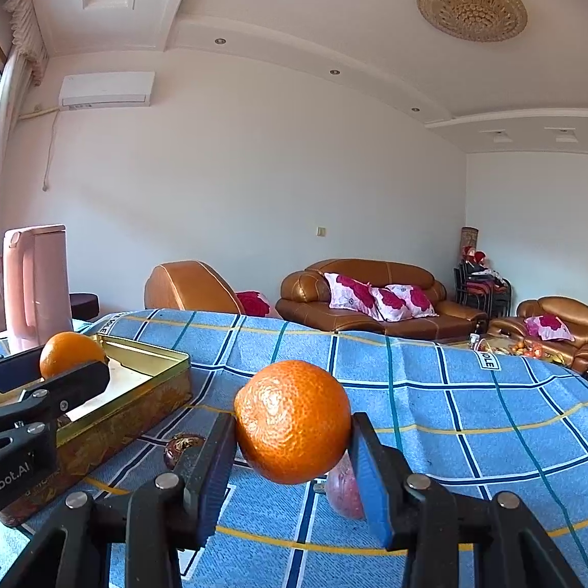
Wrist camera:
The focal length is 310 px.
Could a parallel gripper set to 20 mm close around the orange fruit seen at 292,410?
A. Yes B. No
B.
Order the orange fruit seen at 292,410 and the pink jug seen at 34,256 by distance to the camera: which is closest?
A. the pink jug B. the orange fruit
B.
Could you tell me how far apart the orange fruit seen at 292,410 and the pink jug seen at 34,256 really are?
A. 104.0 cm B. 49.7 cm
B.
